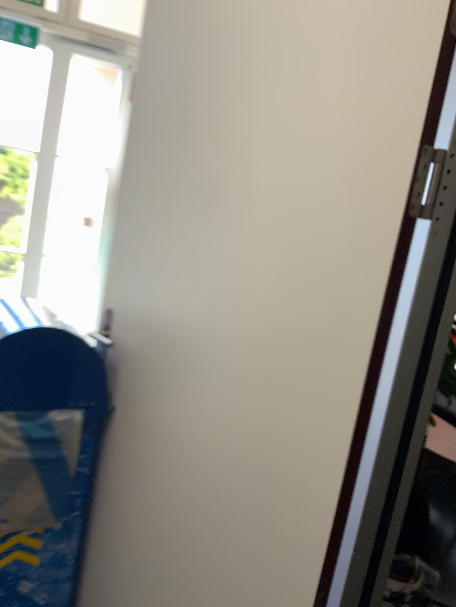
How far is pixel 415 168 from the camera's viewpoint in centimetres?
86

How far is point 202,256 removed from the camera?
123 cm

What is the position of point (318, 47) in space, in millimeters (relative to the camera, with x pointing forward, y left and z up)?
(998, -173, 495)

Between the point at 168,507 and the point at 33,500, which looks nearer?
the point at 168,507

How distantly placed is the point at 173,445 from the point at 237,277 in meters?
0.46

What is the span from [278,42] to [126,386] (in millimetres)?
949

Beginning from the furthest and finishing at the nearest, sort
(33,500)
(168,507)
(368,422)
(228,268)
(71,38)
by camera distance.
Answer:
(71,38)
(33,500)
(168,507)
(228,268)
(368,422)

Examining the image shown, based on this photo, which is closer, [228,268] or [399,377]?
[399,377]

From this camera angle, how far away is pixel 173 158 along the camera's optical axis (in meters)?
1.32

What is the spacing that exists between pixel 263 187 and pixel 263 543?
0.74m

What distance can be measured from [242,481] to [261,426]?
135 mm

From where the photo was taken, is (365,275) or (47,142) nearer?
(365,275)

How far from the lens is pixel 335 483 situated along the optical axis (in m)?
0.93

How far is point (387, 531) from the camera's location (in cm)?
99

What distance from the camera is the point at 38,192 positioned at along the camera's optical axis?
13.0 feet

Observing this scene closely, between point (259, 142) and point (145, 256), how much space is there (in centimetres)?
47

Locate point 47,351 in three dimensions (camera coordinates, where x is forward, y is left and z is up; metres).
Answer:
(1.35, 0.48, -0.13)

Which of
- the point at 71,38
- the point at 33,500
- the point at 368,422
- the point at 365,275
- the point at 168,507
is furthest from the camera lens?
the point at 71,38

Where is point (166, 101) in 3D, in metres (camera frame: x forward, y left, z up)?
(1.35, 0.17, 0.53)

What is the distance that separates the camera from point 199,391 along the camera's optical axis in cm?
121

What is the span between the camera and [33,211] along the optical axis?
3967 mm

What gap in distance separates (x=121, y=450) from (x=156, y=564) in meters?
0.31

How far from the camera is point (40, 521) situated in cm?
144
